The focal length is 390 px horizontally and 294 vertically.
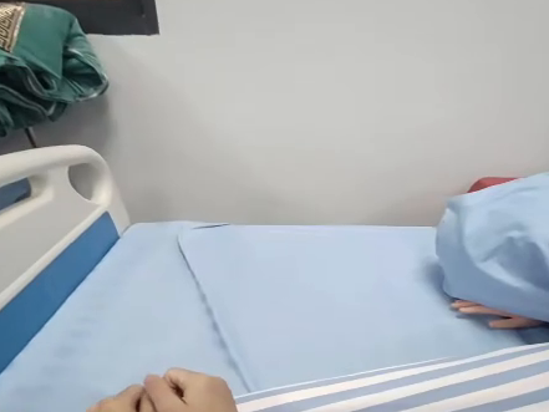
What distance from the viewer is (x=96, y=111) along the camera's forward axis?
1.35 meters

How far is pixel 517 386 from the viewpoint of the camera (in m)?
0.34

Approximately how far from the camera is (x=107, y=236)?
2.744ft

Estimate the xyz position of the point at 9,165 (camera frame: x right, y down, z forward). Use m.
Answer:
(-0.389, -0.068, 0.615)

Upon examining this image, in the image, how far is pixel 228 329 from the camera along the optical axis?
0.55 metres

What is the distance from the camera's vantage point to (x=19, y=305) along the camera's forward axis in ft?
1.67

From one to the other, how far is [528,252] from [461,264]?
118 millimetres

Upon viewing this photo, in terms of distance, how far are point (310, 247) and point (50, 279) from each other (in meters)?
0.49

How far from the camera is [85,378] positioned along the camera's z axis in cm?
44.2

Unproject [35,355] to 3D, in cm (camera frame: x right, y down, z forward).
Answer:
(-34.2, 27.9, 49.4)

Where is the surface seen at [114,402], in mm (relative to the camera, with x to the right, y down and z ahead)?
(-143, 226, 292)

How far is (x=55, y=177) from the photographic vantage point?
68.1cm

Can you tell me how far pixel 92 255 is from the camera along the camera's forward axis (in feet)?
2.49

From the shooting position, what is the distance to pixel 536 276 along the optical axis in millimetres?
495
